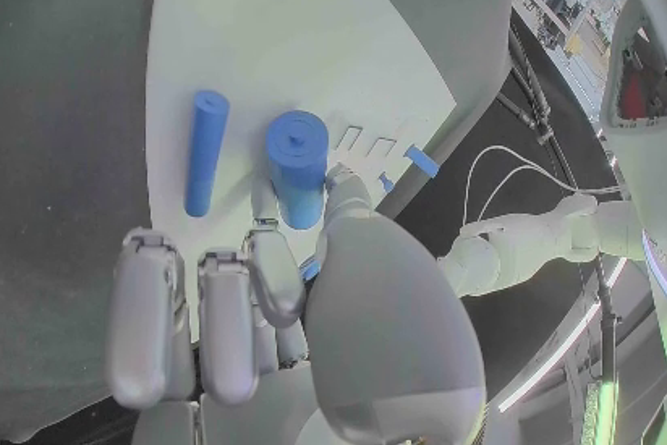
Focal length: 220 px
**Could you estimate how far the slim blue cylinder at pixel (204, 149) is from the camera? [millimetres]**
76 millimetres

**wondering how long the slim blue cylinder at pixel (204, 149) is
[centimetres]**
4.7 centimetres

